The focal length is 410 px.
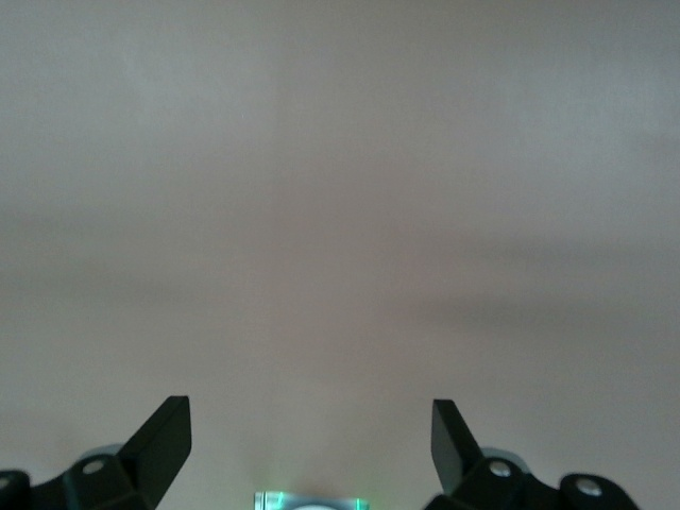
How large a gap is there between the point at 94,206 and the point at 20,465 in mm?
484

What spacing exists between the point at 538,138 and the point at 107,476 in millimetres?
571

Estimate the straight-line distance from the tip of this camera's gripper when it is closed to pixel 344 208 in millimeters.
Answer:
418

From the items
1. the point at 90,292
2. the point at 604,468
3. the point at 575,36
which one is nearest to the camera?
the point at 575,36

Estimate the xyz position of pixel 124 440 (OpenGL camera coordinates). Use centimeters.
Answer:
(-36.0, -30.4, -67.4)

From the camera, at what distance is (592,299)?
586 millimetres

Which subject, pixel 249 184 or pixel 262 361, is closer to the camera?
pixel 249 184

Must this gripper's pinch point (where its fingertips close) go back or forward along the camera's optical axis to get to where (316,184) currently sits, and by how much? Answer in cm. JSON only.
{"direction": "forward", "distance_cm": 39.0}

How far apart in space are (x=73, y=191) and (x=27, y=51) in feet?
0.592

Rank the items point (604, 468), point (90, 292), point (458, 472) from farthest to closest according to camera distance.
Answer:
1. point (604, 468)
2. point (90, 292)
3. point (458, 472)

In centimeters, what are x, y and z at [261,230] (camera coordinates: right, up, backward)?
(-11.2, 3.7, -57.3)

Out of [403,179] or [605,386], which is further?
[605,386]

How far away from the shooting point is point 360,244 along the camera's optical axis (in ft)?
1.885

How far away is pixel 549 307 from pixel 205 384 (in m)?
0.531

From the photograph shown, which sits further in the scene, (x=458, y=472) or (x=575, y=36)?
(x=575, y=36)

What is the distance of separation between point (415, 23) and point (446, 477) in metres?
0.518

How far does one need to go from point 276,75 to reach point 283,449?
565mm

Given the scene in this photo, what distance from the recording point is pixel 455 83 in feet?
1.697

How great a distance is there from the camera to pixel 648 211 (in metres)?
0.552

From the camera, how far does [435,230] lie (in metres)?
0.567

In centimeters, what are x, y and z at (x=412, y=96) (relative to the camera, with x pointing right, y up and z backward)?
(8.9, 20.5, -52.2)

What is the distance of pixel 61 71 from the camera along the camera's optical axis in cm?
52.7

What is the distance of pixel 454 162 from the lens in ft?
1.780

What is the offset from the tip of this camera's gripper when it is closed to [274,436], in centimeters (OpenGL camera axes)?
(-9.9, -23.1, -49.8)

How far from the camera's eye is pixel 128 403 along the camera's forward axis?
65.4 centimetres

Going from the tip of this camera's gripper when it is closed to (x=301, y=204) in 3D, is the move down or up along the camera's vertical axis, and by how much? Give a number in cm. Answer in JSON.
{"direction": "up", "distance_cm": 13.1}

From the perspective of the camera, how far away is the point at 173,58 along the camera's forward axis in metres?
0.519
